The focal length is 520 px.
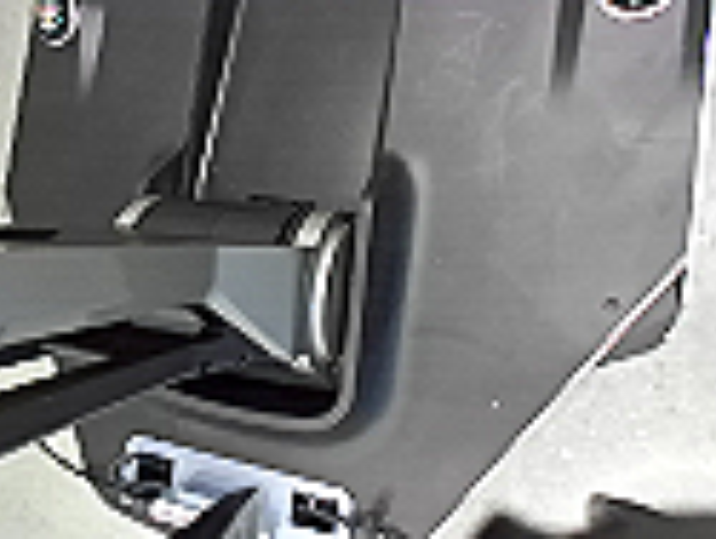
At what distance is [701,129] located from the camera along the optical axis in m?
0.353

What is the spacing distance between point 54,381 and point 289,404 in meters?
0.226

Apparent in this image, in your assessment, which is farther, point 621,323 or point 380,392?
point 380,392

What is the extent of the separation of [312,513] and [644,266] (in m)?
0.309

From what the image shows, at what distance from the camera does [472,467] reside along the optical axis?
0.373 metres

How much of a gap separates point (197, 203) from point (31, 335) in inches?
8.88

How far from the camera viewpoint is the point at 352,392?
1.244ft

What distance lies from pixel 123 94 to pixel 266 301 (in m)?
0.328

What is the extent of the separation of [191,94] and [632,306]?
41.4 cm

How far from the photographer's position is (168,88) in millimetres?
492

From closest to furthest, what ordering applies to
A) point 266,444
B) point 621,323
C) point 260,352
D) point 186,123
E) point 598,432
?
1. point 260,352
2. point 621,323
3. point 266,444
4. point 186,123
5. point 598,432

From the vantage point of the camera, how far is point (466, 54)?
40.4cm

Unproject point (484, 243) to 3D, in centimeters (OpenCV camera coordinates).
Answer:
(9.4, -1.9, 38.7)

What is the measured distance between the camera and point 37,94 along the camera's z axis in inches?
21.32

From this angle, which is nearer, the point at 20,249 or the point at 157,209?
the point at 20,249

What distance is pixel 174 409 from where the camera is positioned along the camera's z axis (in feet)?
1.531

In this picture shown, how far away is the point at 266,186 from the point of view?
1.591 ft

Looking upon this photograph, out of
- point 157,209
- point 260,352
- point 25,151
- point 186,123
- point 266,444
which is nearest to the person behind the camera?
point 260,352

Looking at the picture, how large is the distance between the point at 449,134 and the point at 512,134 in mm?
47

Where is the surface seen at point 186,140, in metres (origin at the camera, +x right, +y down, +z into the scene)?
(-0.161, -0.121, 0.484)

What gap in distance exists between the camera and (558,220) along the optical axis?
0.377m

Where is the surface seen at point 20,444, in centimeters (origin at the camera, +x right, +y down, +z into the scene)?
(-12.0, 6.2, 18.3)

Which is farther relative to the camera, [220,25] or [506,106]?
[220,25]
